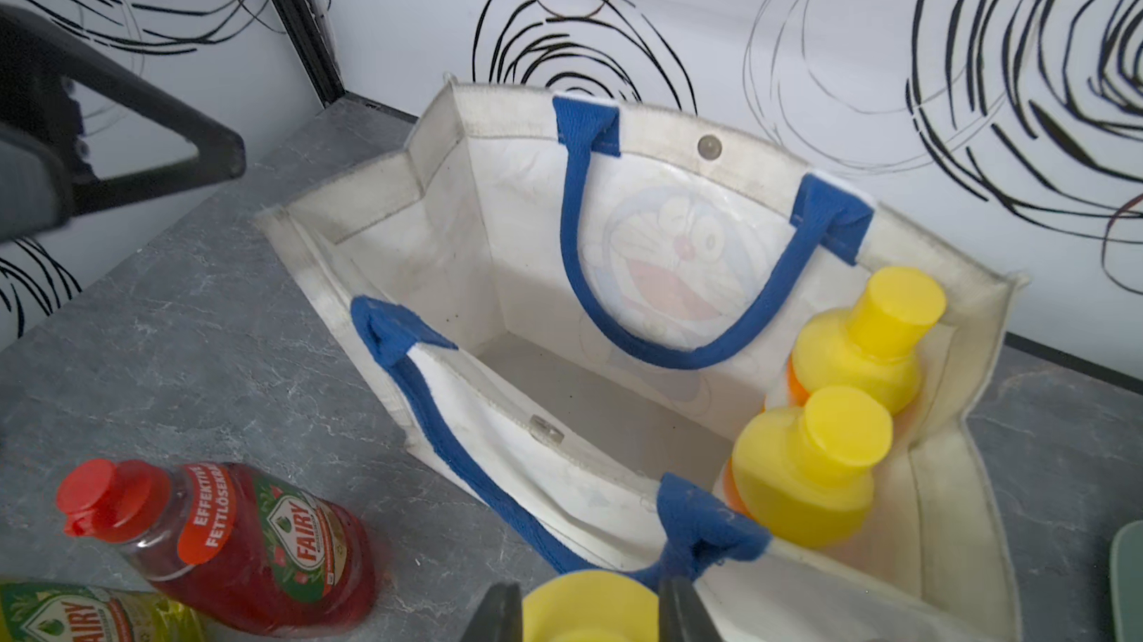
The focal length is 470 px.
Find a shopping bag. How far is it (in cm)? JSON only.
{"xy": [566, 277], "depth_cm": 36.8}
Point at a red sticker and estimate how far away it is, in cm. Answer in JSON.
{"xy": [209, 526], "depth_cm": 22.0}
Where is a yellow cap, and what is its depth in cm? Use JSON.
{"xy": [899, 309], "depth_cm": 18.1}
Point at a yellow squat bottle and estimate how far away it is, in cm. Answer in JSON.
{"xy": [851, 347], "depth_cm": 20.3}
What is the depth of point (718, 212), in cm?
28.1
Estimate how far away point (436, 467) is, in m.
0.395
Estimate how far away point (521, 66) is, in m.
0.568
